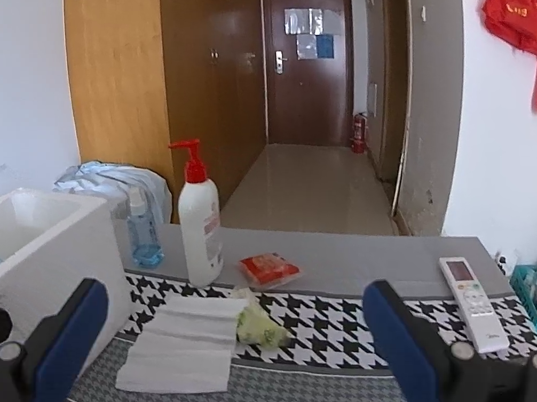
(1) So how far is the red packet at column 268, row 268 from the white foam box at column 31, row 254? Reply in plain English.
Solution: It comes to 29.9 cm.
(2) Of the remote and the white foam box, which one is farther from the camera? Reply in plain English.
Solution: The remote is the more distant one.
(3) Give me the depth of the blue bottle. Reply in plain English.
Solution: The camera is 47.4 cm from the blue bottle.
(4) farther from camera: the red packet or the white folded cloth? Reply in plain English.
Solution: the red packet
